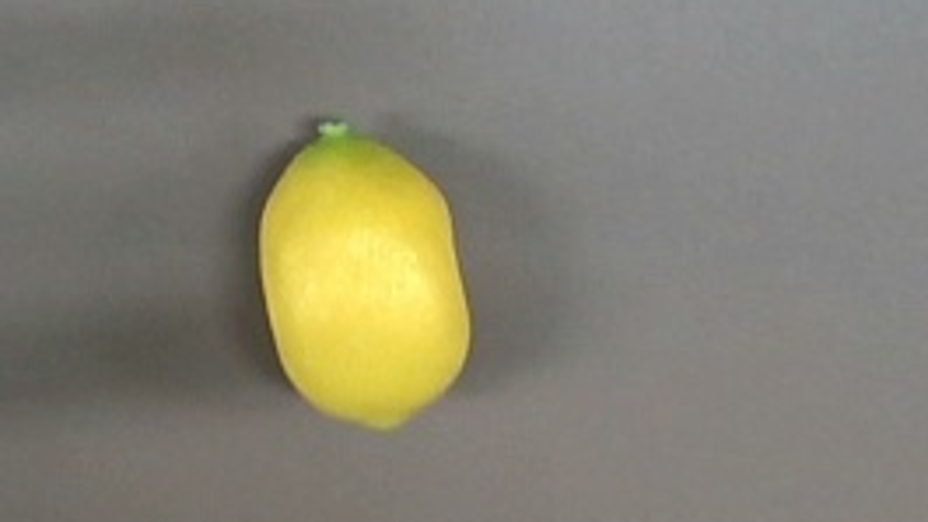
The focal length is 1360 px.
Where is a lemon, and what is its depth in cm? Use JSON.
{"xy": [369, 278], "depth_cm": 38.1}
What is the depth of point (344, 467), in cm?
45.4
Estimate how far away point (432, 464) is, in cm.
45.5
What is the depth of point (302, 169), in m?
0.398
